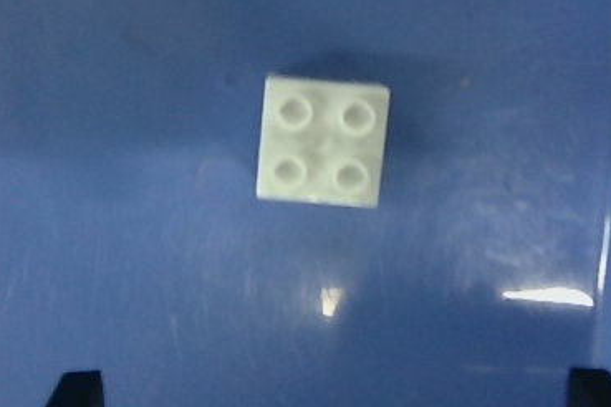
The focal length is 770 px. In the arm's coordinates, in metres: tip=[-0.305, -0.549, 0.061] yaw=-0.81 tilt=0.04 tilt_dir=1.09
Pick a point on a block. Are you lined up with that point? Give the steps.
Block: at (320, 126)
Spot straight below the gripper: (326, 282)
Offset right in the image ≈ -0.001 m
Offset up in the image ≈ 0.049 m
Image right, in the arm's axes = (cos(yaw), sin(yaw)) = (cos(-0.81), sin(-0.81)) = (0.689, -0.724)
Image up, in the arm's axes = (-sin(yaw), cos(yaw)) = (0.724, 0.689)
Move = offset right × image right + offset up × image up = -0.001 × (0.689, -0.724) + 0.049 × (0.724, 0.689) = (0.035, 0.034) m
Goal = tip + move = (-0.305, -0.549) + (0.035, 0.034) = (-0.270, -0.515) m
Length of the move = √(0.035² + 0.034²) = 0.049 m
Lined up (within 0.02 m)? 0.049 ≥ 0.02, so no
